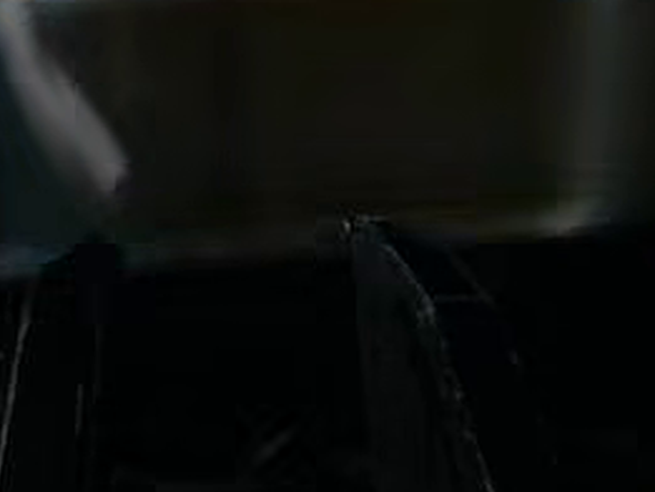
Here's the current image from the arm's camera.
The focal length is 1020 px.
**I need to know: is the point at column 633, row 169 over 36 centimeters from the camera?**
Yes

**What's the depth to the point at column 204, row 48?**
58.3 centimeters

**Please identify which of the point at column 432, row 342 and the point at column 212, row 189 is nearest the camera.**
The point at column 432, row 342

